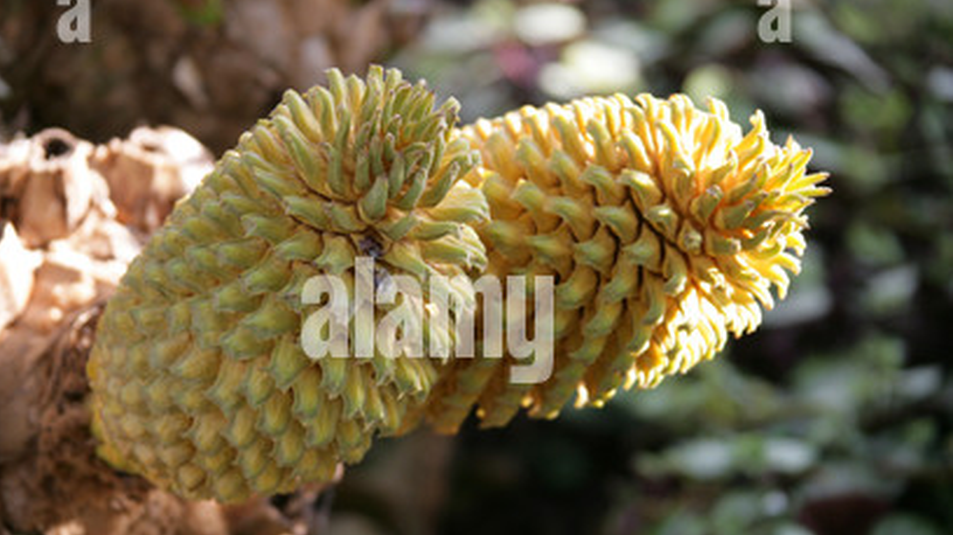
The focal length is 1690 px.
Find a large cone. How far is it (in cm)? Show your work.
Pixel: (631, 241)
Opposite edges: (430, 405), (790, 139)
Size in the image = √((790 − 430)² + (405 − 139)²) = 448 px
True size ≈ 23.0 cm
Distance from the camera = focal length × true size / size in the image = 1690 × 23.0 / 448 = 86.8 cm
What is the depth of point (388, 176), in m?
0.81
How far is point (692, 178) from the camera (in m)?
0.85
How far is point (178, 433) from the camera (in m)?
0.87
